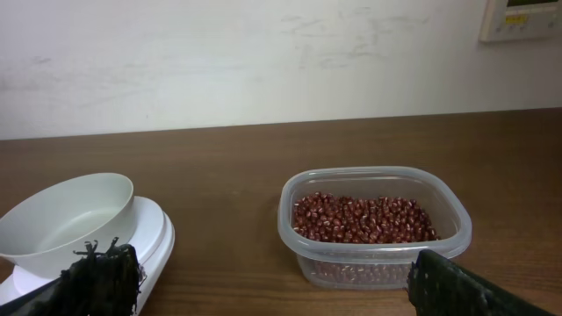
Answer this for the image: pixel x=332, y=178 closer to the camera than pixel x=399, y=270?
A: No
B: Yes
A: No

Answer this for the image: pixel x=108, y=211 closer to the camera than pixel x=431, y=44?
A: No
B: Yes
B: Yes

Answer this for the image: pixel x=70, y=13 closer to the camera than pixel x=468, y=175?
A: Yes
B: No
B: No

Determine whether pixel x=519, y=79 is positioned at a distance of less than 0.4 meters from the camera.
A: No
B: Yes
A: No

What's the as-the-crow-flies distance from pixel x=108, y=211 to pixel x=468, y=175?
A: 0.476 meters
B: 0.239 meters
A: 0.476 meters

